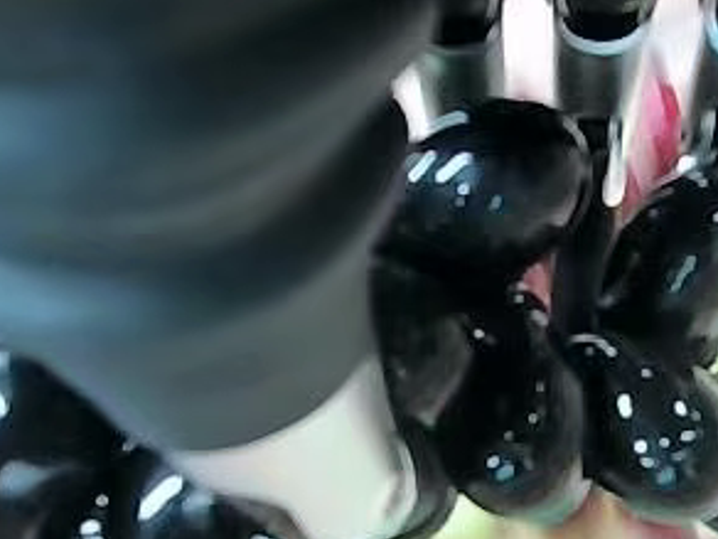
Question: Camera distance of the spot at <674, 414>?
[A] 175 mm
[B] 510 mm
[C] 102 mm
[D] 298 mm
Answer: C

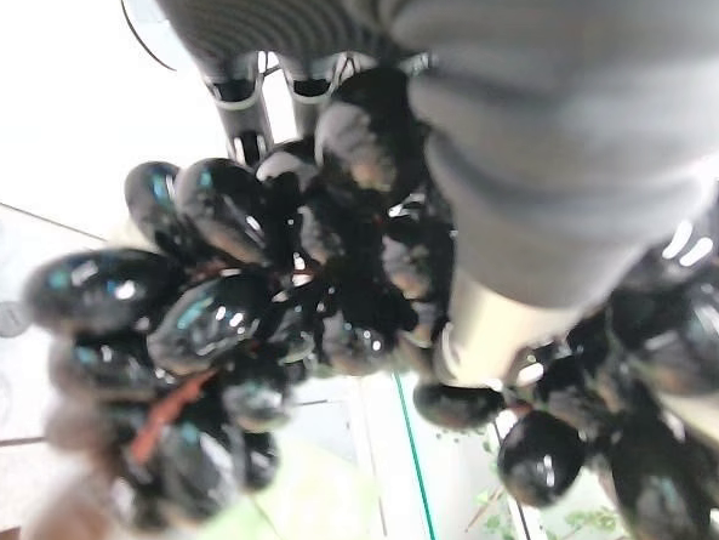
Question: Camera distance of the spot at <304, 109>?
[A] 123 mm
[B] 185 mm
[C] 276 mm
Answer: A

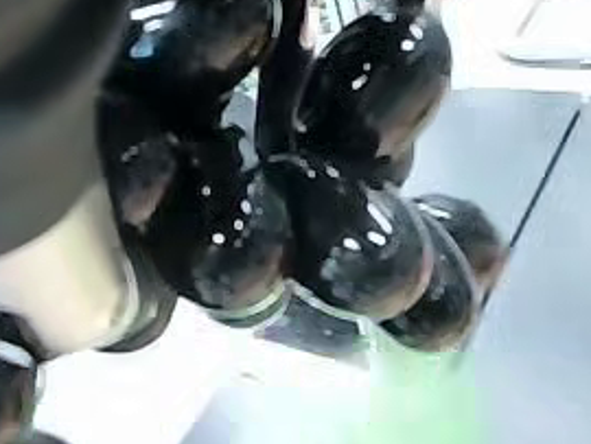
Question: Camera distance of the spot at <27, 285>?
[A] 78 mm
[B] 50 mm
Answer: A

